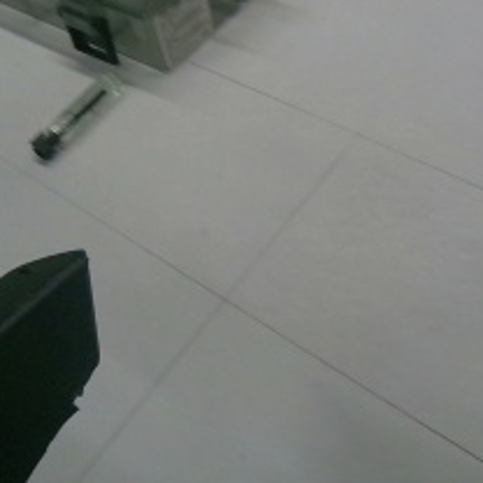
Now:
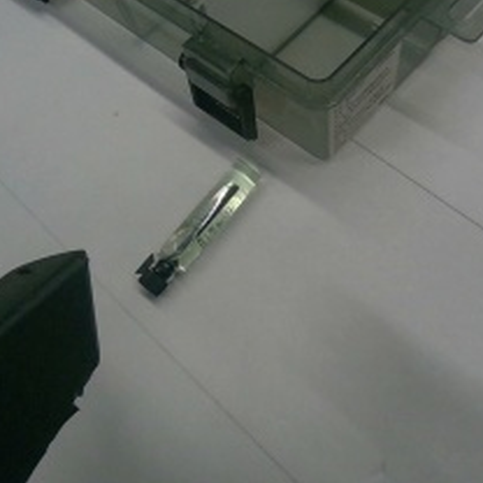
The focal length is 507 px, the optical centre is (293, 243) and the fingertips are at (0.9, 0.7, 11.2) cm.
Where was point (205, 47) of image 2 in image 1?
out of view
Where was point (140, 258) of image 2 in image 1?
[32, 134]
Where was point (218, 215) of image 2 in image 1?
[92, 107]
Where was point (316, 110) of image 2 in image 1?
[144, 19]
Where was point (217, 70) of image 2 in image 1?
[79, 7]
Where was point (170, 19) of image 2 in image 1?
out of view
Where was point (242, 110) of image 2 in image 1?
[101, 35]
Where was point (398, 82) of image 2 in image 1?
[215, 23]
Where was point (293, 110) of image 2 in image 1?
[139, 35]
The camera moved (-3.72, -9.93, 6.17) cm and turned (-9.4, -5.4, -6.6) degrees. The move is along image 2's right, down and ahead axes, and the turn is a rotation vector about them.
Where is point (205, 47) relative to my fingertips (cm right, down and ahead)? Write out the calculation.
Same point in image 1: out of view, so can't triangulate
Estimated depth: about 15.0 cm
Right of the camera = (x - centre x) * depth / focal length = (205 - 293) * 15.0 / 507 = -2.6 cm
Down from the camera = (y - centre y) * depth / focal length = (47 - 243) * 15.0 / 507 = -5.8 cm
From the fingertips = (right, down, depth) - fingertips = (-2.6, -5.8, 15.0) - (0.9, 0.7, 11.2) = (-3.5, -6.5, 3.8) cm
Between the fingers? no
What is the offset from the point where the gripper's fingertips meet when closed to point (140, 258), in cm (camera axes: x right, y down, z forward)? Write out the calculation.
Same point in image 1: (32, 134)
Lens distortion: small
Corrected for the turn = (32, 134) rotated by (9.4, 5.4, 6.6) degrees = (97, 22)
Shift in y = 22 - 258 = -236 px
Pixels from centre = 22 - 243 = -221 px
Depth = (focal length * move down - pixels from centre * move ahead) / shift = (507 * (-9.93) - (-221) * 6.17) / (-236) = (-5034.51 - (-1363.57)) / (-236) = -3670.94 / (-236) = 15.6 cm
Right of the camera = (x - centre x) * depth / focal length = (140 - 293) * 15.6 / 507 = -4.7 cm
Down from the camera = (y - centre y) * depth / focal length = (258 - 243) * 15.6 / 507 = 0.5 cm
From the fingertips = (right, down, depth) - fingertips = (-4.7, 0.5, 15.6) - (0.9, 0.7, 11.2) = (-5.6, -0.2, 4.4) cm
Between the fingers? no
